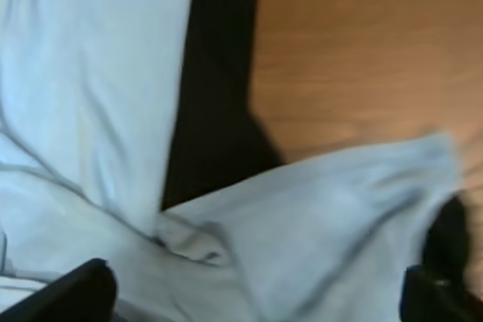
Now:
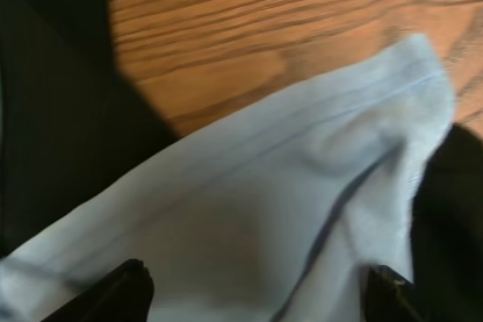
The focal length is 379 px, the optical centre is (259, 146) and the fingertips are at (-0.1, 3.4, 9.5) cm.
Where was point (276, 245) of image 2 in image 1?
[336, 239]
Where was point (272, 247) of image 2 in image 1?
[333, 239]
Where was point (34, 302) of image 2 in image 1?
[179, 240]
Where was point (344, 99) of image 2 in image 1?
[389, 162]
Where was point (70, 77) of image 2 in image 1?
[227, 110]
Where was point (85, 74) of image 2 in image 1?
[236, 111]
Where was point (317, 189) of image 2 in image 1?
[363, 213]
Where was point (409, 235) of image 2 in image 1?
[422, 251]
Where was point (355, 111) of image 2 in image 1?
[395, 170]
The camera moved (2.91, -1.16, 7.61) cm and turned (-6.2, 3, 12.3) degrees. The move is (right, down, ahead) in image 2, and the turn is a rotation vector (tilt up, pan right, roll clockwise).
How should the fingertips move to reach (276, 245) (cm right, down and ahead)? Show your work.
In image 1: (336, 239)
Lens distortion: small
With the camera's turn undone = (336, 239) rotated by (6.2, -3, -12.3) degrees = (328, 180)
Disparity in y = 180 - 245 = -65 px
Pixels from centre = 180 - 146 = 34 px
Depth = (focal length × move down - pixels from centre × move ahead) / disparity = (379 × (-1.16) - 34 × 7.61) / (-65) = (-439.64 - 258.74) / (-65) = -698.38 / (-65) = 10.7 cm
Right of the camera = (x - centre x) × depth / focal length = (276 - 259) × 10.7 / 379 = 0.5 cm
Down from the camera = (y - centre y) × depth / focal length = (245 - 146) × 10.7 / 379 = 2.8 cm
Offset = (right, down, depth) - fingertips = (0.5, 2.8, 10.7) - (-0.1, 3.4, 9.5) = (0.6, -0.6, 1.2) cm
Would closing now pinch that exact spot? maybe
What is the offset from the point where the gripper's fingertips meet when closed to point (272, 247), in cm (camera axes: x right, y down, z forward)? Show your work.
In image 1: (333, 239)
Lens distortion: small
With the camera's turn undone = (333, 239) rotated by (6.2, -3, -12.3) degrees = (325, 181)
Disparity in y = 181 - 247 = -66 px
Pixels from centre = 181 - 146 = 35 px
Depth = (focal length × move down - pixels from centre × move ahead) / disparity = (379 × (-1.16) - 35 × 7.61) / (-66) = (-439.64 - 266.35) / (-66) = -705.99 / (-66) = 10.7 cm
Right of the camera = (x - centre x) × depth / focal length = (272 - 259) × 10.7 / 379 = 0.4 cm
Down from the camera = (y - centre y) × depth / focal length = (247 - 146) × 10.7 / 379 = 2.9 cm
Offset = (right, down, depth) - fingertips = (0.4, 2.9, 10.7) - (-0.1, 3.4, 9.5) = (0.5, -0.5, 1.2) cm
Would closing now pinch that exact spot? maybe
